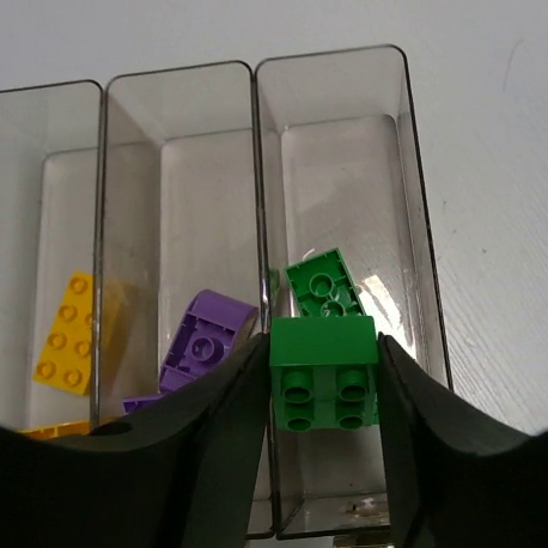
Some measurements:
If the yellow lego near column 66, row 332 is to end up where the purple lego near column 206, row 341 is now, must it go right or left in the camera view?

Right.

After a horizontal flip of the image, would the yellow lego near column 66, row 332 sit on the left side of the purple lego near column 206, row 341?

No.

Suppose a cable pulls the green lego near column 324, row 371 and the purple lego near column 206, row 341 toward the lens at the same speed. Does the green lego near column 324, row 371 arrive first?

Yes.

